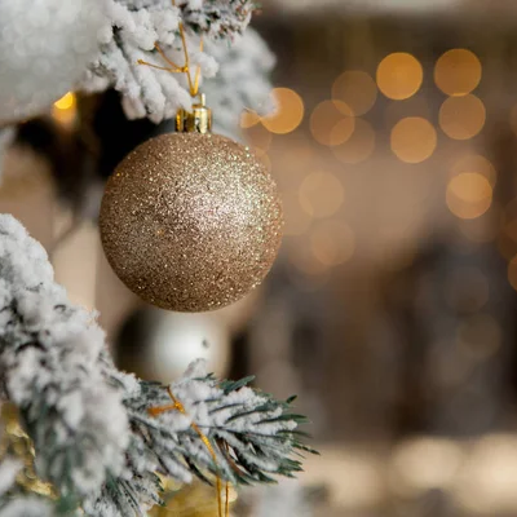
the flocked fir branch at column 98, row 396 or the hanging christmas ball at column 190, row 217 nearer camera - the flocked fir branch
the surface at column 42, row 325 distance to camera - 31.1cm
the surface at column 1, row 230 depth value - 33.6cm
